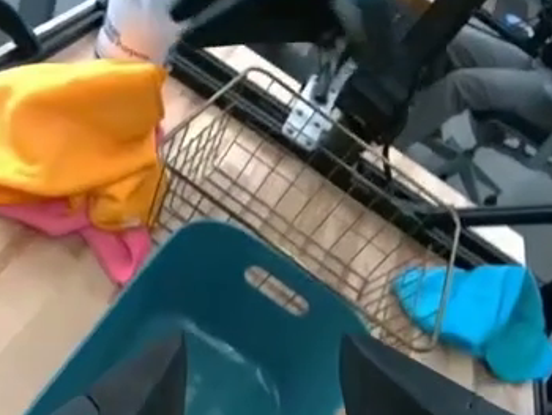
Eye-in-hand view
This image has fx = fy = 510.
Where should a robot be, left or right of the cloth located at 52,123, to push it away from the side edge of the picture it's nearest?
Left.
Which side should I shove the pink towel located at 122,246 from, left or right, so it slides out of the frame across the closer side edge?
Right.
